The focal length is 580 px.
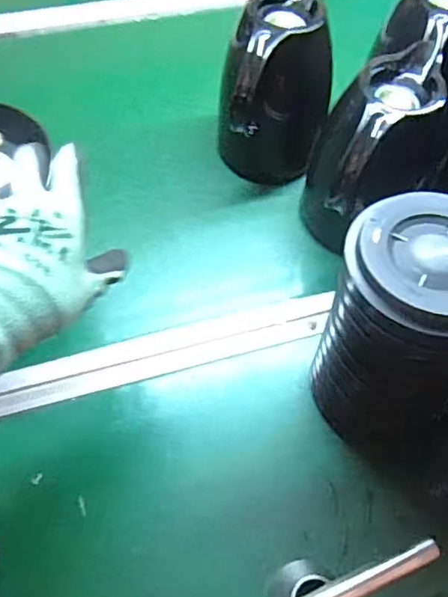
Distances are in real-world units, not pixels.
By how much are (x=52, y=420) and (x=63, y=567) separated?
4.94 inches

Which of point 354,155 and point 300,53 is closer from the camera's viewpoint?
point 354,155

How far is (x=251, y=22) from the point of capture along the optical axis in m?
0.570

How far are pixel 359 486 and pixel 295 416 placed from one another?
84 mm

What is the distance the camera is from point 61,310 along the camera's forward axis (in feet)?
1.177

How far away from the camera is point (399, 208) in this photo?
0.418m

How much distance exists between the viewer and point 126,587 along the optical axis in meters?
0.498

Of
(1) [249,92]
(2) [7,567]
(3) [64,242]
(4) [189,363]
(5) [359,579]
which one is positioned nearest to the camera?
(3) [64,242]

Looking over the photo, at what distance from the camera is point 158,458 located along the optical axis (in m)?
0.548

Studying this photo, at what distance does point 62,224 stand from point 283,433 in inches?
11.76

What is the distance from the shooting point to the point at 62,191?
383 mm

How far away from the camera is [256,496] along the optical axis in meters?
0.527

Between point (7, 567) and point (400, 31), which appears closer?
point (7, 567)

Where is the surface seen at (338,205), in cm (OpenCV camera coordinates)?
(10.5, -8.5, 52.4)

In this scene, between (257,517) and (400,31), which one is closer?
(257,517)

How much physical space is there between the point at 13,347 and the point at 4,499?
23.6cm

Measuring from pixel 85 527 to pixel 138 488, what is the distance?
0.174 ft

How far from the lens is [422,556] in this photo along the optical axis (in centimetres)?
45.3

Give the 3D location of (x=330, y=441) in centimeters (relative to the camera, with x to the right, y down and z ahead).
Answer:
(10.0, 13.3, 55.1)

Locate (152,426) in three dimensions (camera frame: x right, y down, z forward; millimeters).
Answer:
(-68, 121, 565)

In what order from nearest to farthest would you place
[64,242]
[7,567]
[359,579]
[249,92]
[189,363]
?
[64,242]
[359,579]
[7,567]
[249,92]
[189,363]

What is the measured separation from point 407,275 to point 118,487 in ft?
1.043

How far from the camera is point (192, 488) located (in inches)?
20.95
